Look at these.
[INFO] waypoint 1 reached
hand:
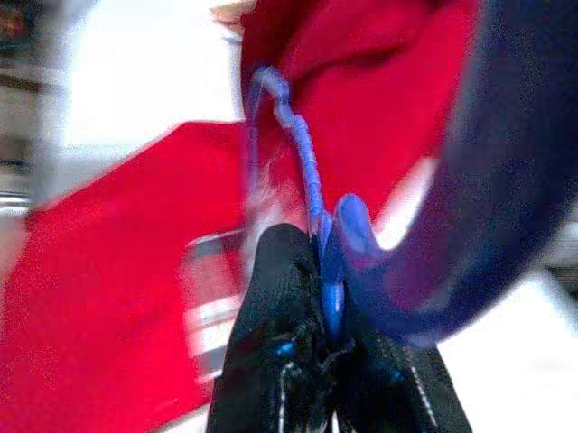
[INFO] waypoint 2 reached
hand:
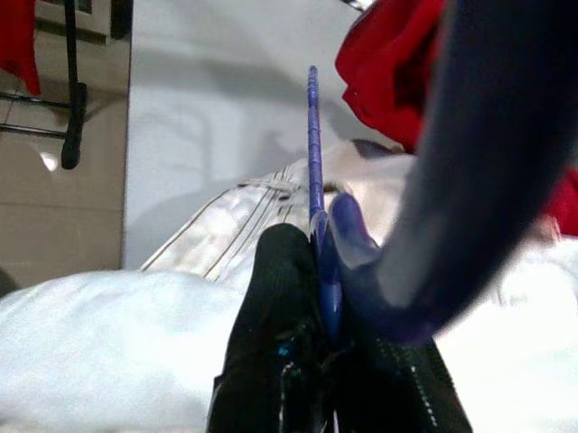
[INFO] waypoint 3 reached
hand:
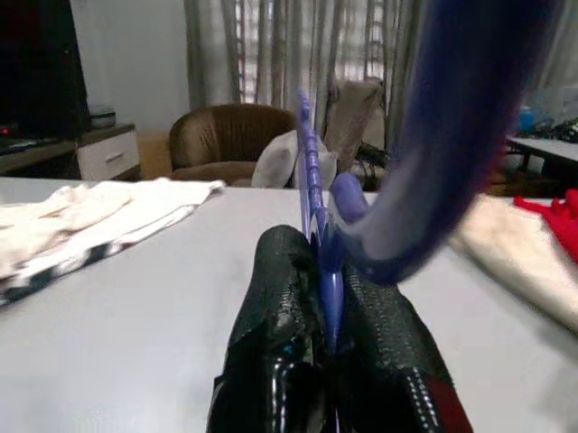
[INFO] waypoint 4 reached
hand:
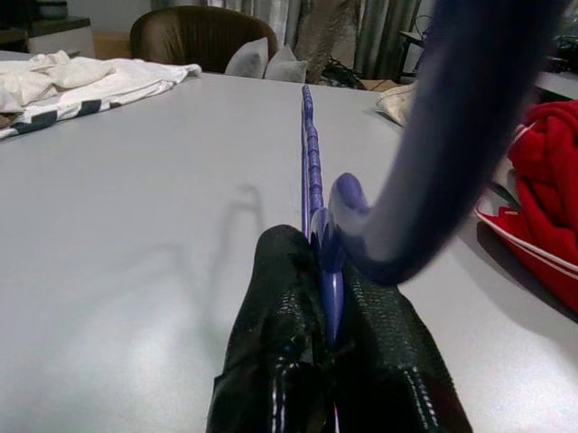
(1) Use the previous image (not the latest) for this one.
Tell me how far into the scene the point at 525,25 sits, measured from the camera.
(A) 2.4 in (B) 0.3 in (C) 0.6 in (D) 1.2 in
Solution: (A)
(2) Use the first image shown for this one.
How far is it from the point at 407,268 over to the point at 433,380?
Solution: 0.8 in
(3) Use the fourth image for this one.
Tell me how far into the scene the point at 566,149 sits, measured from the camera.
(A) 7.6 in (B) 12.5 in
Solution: (B)
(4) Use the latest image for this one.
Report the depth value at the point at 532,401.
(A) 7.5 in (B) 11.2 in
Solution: (A)
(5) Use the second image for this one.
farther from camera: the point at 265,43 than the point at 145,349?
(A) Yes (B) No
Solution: (A)
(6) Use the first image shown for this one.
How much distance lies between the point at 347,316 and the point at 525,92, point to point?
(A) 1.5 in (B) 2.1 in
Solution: (B)
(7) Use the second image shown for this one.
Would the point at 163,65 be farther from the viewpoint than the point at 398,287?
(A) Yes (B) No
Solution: (A)
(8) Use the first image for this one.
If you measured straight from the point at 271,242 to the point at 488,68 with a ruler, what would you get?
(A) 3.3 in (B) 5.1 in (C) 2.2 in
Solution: (C)
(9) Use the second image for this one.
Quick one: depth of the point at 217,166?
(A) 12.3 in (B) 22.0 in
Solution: (A)
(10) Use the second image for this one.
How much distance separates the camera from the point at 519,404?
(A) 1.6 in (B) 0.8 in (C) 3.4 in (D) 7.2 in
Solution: (D)
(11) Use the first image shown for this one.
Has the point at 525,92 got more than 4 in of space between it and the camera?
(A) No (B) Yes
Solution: (A)
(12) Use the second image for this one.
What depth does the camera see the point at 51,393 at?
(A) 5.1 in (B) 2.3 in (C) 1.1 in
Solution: (A)
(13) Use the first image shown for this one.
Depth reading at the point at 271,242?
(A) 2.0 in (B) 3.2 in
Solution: (B)
